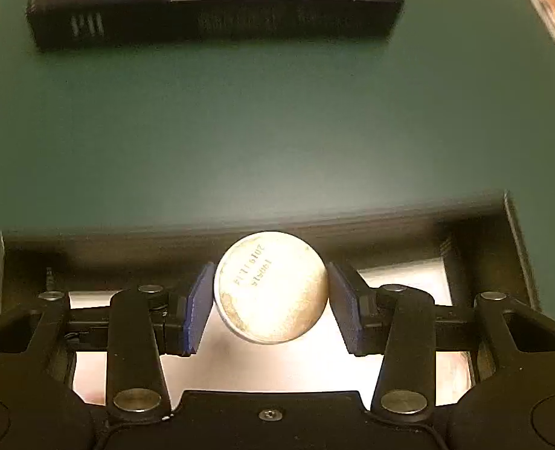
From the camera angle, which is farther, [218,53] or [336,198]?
[218,53]

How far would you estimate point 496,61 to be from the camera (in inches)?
14.00

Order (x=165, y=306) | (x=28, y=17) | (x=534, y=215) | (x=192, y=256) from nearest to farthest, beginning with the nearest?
(x=165, y=306) < (x=192, y=256) < (x=28, y=17) < (x=534, y=215)

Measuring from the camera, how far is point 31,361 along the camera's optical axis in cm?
7.0

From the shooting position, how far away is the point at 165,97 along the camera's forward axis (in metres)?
0.299

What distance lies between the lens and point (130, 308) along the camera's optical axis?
97 mm

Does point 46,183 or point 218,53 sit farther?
point 218,53

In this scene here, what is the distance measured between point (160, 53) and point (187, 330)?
0.876ft

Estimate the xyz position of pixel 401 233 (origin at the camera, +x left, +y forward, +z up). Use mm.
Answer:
(-69, 247, -6)

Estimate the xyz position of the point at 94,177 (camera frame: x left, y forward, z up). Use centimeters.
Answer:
(11.7, 27.3, 2.8)

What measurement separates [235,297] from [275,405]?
8.4cm

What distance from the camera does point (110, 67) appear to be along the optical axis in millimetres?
302

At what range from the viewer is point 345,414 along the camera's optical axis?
64 millimetres

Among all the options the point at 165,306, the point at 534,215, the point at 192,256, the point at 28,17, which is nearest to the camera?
the point at 165,306

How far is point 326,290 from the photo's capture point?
0.499 ft

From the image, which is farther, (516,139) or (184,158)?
(516,139)

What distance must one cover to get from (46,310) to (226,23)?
0.879ft

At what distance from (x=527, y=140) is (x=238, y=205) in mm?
243

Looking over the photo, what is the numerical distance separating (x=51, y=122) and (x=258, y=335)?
0.229 metres

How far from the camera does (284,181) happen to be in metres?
0.289

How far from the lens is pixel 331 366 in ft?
0.824

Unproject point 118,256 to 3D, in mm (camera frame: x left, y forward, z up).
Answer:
(80, 221, -17)

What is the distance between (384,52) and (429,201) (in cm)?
13.1
